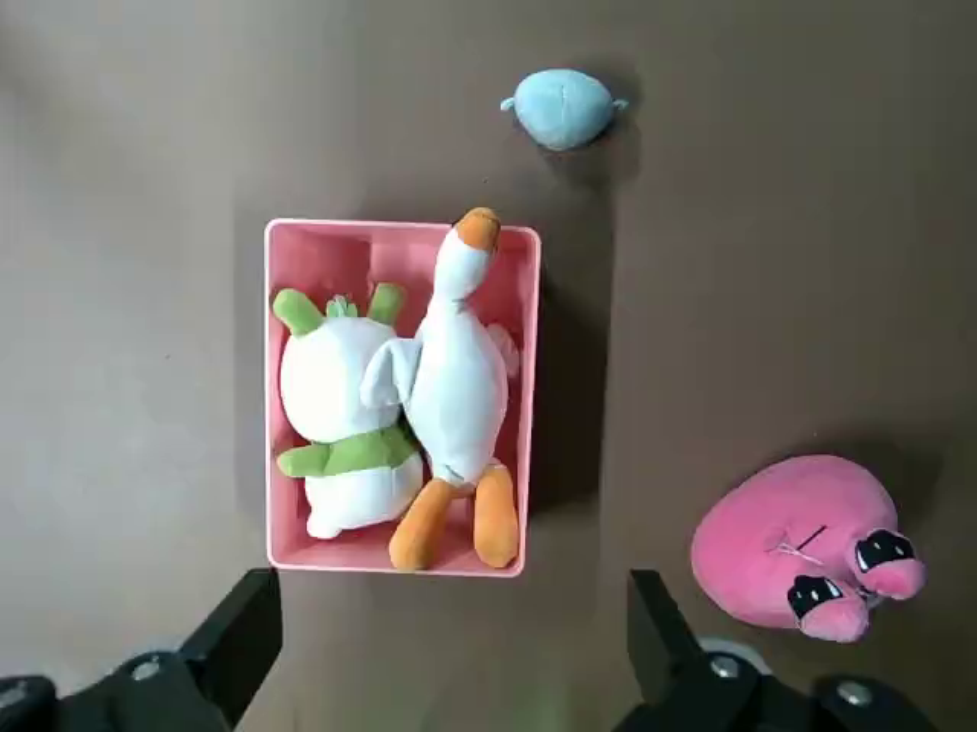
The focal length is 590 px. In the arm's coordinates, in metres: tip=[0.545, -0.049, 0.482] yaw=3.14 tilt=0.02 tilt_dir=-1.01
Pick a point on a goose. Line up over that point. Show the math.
Goose: pixel (457, 382)
Spot straight below the gripper: (487, 384)
Error right in the image ~ -0.026 m
Error up in the image ~ 0.005 m
Image right, in the arm's axes = (cos(yaw), sin(yaw)) = (cos(3.14), sin(3.14)) = (-1.000, 0.002)
Image up, in the arm's axes = (-sin(yaw), cos(yaw)) = (-0.002, -1.000)
Move = error right * image right + error up * image up = -0.026 * (-1.000, 0.002) + 0.005 * (-0.002, -1.000) = (0.026, -0.005) m
Target = tip + move = (0.545, -0.049) + (0.026, -0.005) = (0.571, -0.054) m
Distance to move = sqrt(0.026**2 + (-0.005)**2) = 0.026 m
Already lined up (within 0.02 m)? 0.026 >= 0.02, so no
